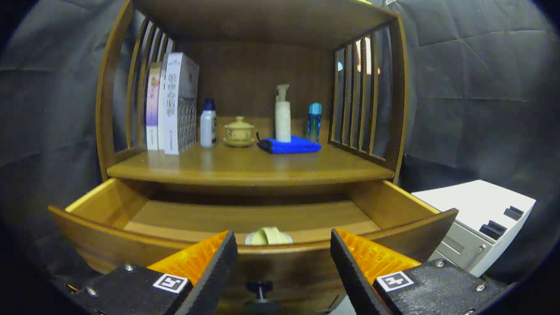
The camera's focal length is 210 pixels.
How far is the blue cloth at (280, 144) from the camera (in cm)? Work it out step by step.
Real size ~ 14.8 cm
Edge pixels: (258, 146), (317, 143)
Apparent size = sqrt((317 - 258)**2 + (146 - 143)**2) = 59 px
Distance from the camera = focal length * real size / apparent size = 210 * 14.8 / 59 = 52.7 cm
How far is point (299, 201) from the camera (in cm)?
47.0
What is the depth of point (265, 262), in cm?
15.3
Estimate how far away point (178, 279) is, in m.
0.062
